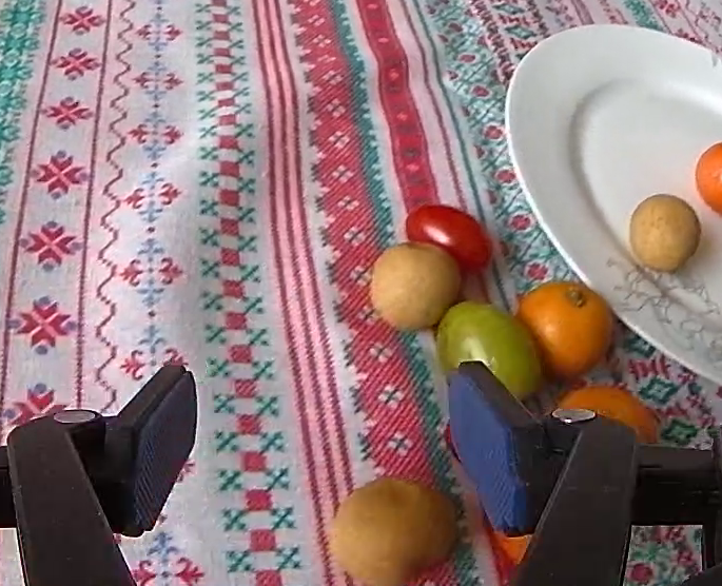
Input: Please give distance of point (326, 314) from point (234, 387). Give it in cm. Round it. Number only.
Output: 4
Input: How far back from the lens is point (609, 218) in cm? Round it. Number only.
Output: 29
Input: What's the distance from my viewpoint to point (60, 294) in cm? Round it. Number only.
Output: 22
Input: Looking at this photo, what's the depth of point (412, 277) in cm? Round it. Number only.
Output: 23
